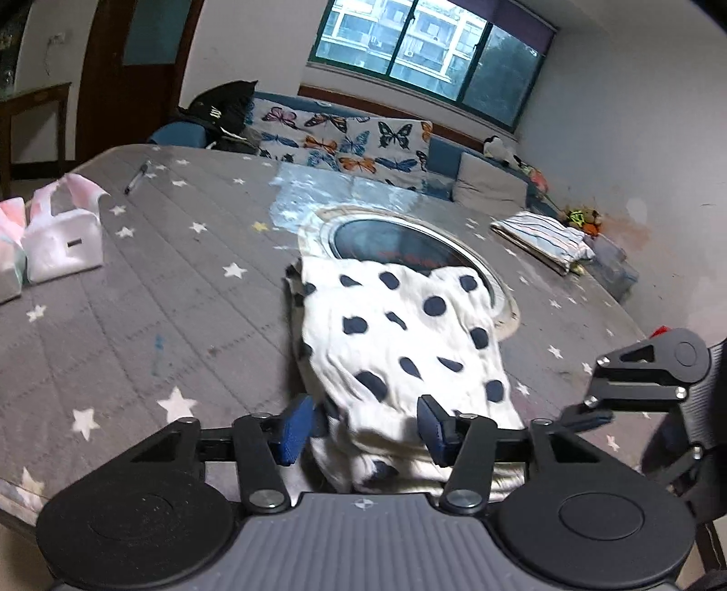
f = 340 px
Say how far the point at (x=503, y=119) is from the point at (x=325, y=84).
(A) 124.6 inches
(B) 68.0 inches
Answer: B
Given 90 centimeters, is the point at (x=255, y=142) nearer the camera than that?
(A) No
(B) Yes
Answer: A
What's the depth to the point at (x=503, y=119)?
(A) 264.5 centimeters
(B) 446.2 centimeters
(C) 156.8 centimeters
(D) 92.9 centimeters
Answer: A
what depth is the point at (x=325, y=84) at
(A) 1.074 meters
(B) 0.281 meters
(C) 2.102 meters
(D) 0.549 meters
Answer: C
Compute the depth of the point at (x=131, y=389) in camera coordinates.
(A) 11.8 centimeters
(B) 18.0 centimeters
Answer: B
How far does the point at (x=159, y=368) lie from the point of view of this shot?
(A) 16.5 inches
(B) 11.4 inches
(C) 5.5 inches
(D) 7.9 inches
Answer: D
